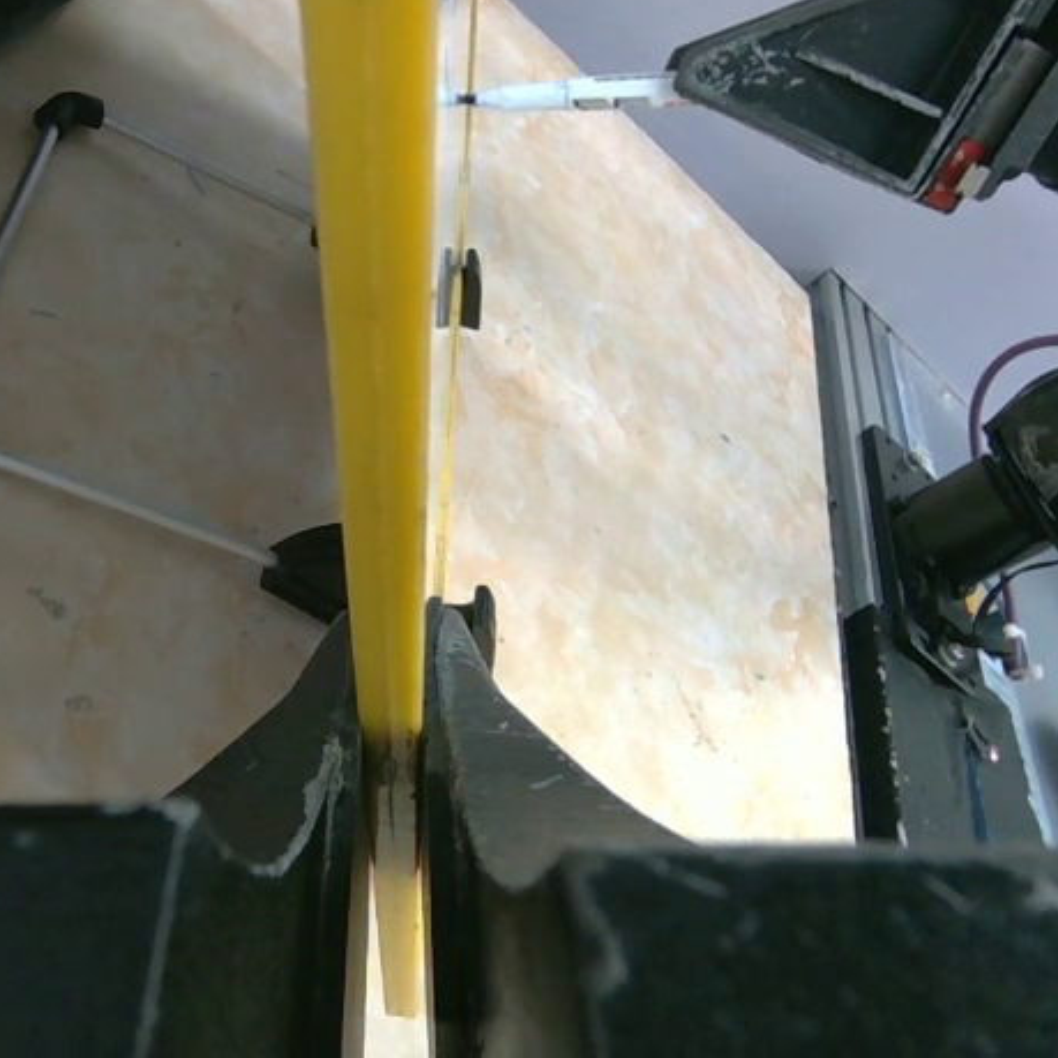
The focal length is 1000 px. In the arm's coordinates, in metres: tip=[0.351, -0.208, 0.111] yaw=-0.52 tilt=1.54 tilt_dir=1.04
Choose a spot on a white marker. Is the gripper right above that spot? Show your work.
White marker: at (602, 91)
Where the gripper would land: (140, 842)
Offset right in the picture ≈ 0.074 m
Offset up in the picture ≈ 0.220 m
Picture right, in the arm's axes = (cos(yaw), sin(yaw)) = (cos(-0.52), sin(-0.52)) = (0.868, -0.497)
Picture up, in the arm's axes = (-sin(yaw), cos(yaw)) = (0.497, 0.868)
Move = offset right × picture right + offset up × picture up = 0.074 × (0.868, -0.497) + 0.220 × (0.497, 0.868) = (0.174, 0.154) m
New position = tip + move = (0.351, -0.208) + (0.174, 0.154) = (0.525, -0.054) m
Length of the move = √(0.174² + 0.154²) = 0.232 m
Lined up (within 0.02 m)? 0.232 ≥ 0.02, so no
